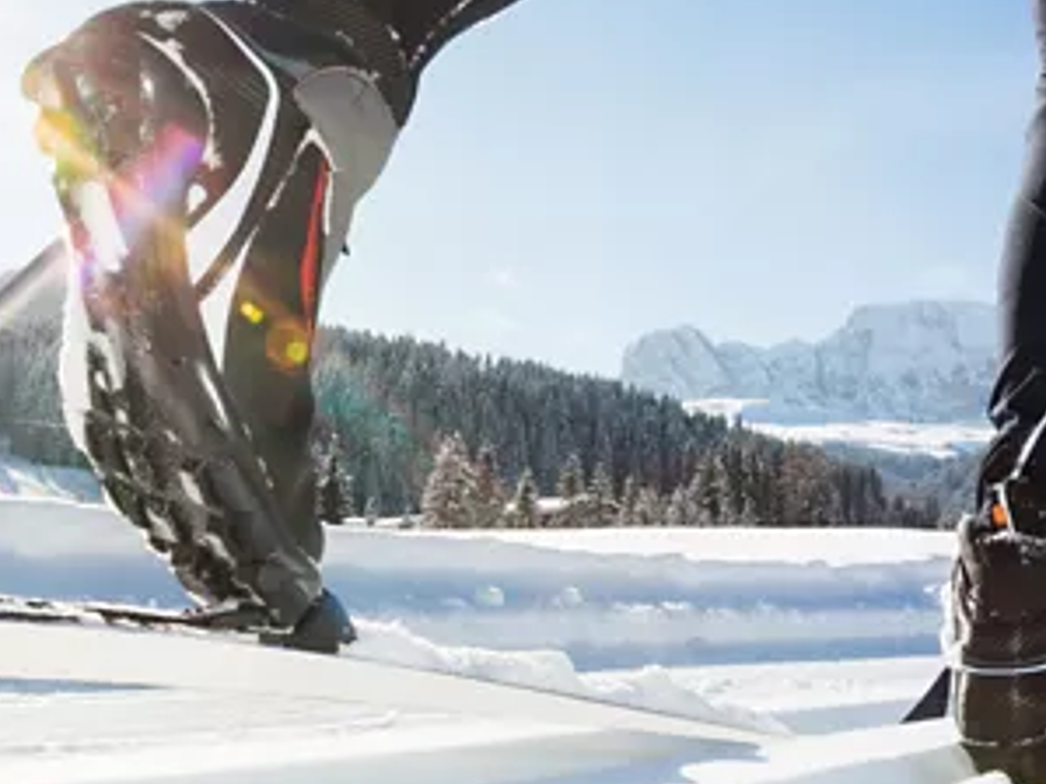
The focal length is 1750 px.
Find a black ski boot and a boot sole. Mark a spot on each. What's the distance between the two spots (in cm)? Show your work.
Black ski boot: at (215, 264), depth ≈ 81.8 cm
Boot sole: at (173, 414), depth ≈ 81.6 cm
Gap across the image ≈ 7.3 cm
Depth gap = 81.8 − 81.6 = 0.2 cm
Straight-line distance = √(gap across the image² + depth gap²) = √(7.3² + 0.2²) = 7.3 cm
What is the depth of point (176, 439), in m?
0.818
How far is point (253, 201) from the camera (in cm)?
81.9
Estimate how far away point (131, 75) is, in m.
0.816
